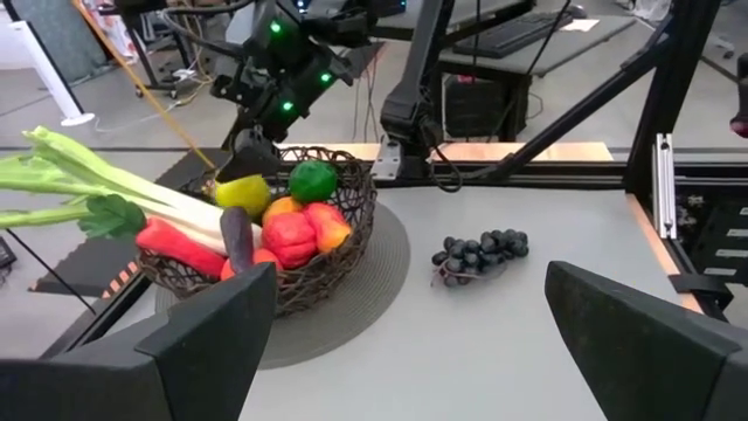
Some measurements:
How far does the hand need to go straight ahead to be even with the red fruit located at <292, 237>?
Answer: 35.1 cm
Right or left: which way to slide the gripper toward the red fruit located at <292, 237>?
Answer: left
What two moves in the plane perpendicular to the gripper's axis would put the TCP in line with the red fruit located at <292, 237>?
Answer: left by 12.0 cm / down by 14.0 cm
